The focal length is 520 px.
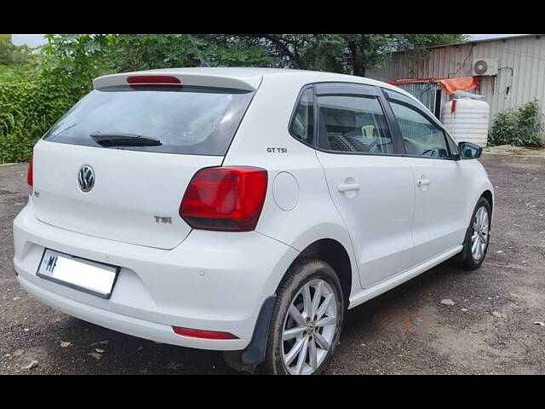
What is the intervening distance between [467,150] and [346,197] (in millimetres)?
2067

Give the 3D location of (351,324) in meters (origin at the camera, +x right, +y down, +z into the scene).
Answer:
(0.55, 0.83, 3.59)

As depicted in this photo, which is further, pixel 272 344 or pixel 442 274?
pixel 442 274

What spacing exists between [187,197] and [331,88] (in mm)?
1307

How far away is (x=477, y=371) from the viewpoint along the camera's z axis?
297cm

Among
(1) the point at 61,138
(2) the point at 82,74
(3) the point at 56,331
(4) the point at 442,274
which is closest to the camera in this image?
(1) the point at 61,138

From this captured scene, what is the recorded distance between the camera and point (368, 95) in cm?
346

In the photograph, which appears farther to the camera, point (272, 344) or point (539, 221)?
point (539, 221)

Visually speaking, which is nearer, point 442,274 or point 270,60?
point 442,274

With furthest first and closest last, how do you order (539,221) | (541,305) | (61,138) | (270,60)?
1. (270,60)
2. (539,221)
3. (541,305)
4. (61,138)

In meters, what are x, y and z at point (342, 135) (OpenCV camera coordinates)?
(0.42, -0.41, 3.07)

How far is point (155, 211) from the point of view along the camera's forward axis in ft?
7.63

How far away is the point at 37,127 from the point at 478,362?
10.4m

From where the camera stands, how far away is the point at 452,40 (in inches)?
806

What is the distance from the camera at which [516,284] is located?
447cm

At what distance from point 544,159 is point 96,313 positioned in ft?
42.5

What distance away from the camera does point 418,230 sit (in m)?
3.67

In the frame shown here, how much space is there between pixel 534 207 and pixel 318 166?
610 cm

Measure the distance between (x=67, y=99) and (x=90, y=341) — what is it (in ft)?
30.3

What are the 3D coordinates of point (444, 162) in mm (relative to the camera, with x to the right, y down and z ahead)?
(1349, -331, 4055)

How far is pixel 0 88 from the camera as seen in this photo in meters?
10.6

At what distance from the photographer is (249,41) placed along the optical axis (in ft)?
51.8

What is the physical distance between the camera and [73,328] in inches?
133
